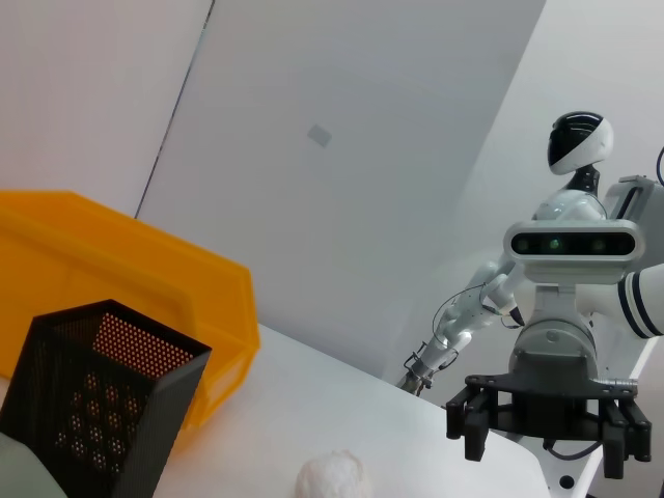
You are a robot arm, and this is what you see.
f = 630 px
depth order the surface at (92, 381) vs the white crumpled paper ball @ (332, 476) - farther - The white crumpled paper ball @ (332, 476).
